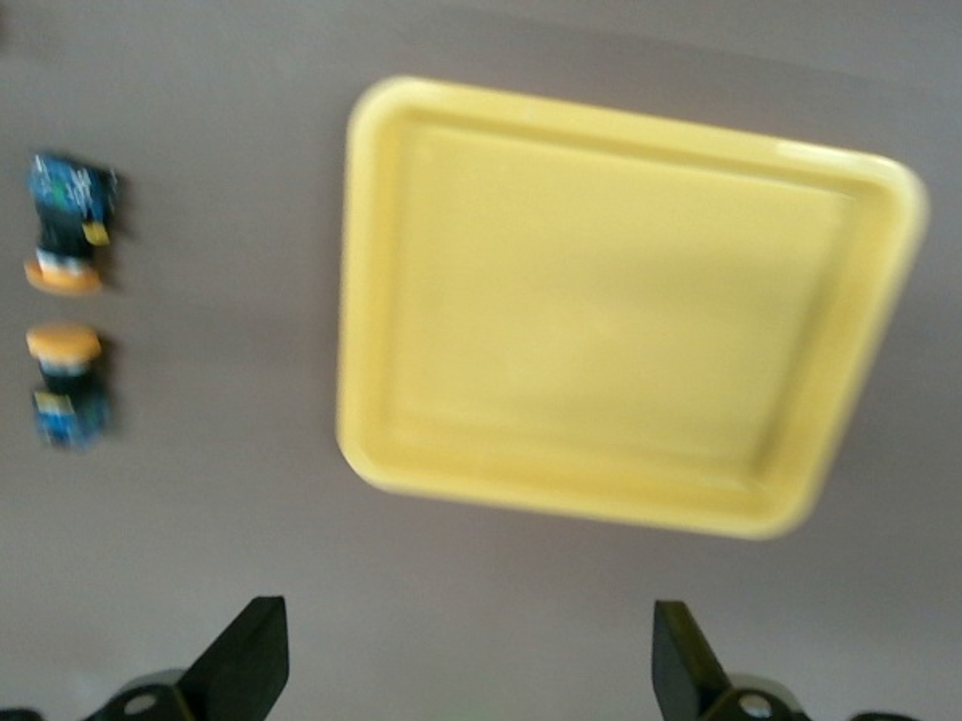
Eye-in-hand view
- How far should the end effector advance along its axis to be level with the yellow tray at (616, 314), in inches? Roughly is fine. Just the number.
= 10
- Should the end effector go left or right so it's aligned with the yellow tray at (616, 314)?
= right
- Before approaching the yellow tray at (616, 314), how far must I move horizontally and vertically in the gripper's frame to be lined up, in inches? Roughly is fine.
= 3 to the right, 3 up
